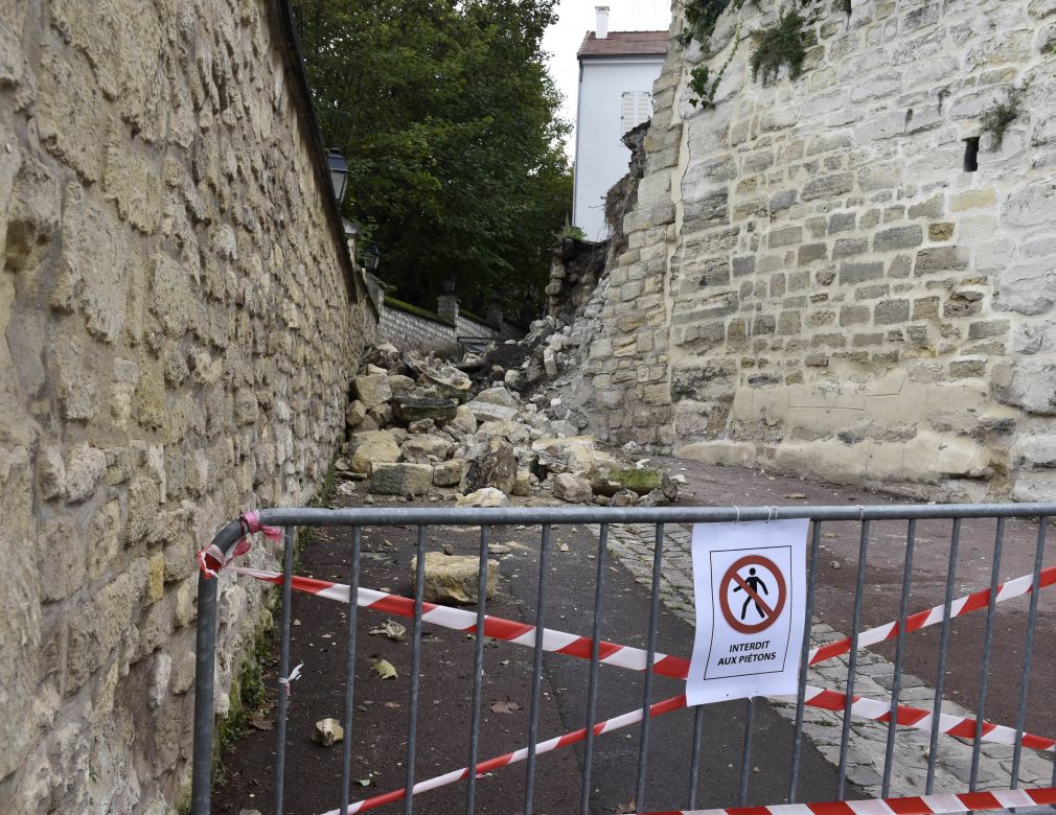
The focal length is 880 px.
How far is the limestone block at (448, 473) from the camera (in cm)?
786.7
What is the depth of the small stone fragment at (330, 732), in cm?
297.5
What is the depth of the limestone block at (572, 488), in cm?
760.5
